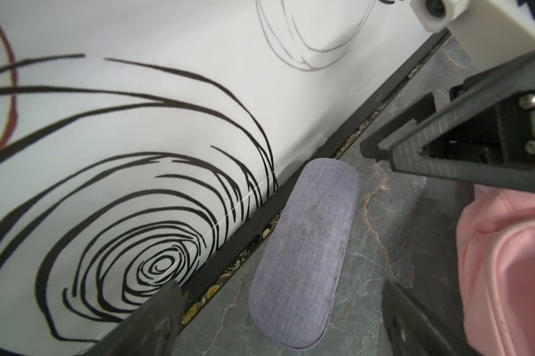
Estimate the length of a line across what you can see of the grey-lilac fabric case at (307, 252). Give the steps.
Physical size ≈ 6.3 cm
Opposite edges: (267, 242), (343, 261)
Apparent size = sqrt((343 - 267)^2 + (261 - 242)^2) = 78 px
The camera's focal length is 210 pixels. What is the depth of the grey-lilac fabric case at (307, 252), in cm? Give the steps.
Distance = focal length * physical size / apparent size = 210 * 6.3 / 78 = 17.0 cm
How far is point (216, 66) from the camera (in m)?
0.16
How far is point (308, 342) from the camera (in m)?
0.15
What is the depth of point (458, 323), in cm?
16.2
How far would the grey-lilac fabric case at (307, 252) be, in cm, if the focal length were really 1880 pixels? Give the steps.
Distance = focal length * physical size / apparent size = 1880 * 6.3 / 78 = 151.8 cm
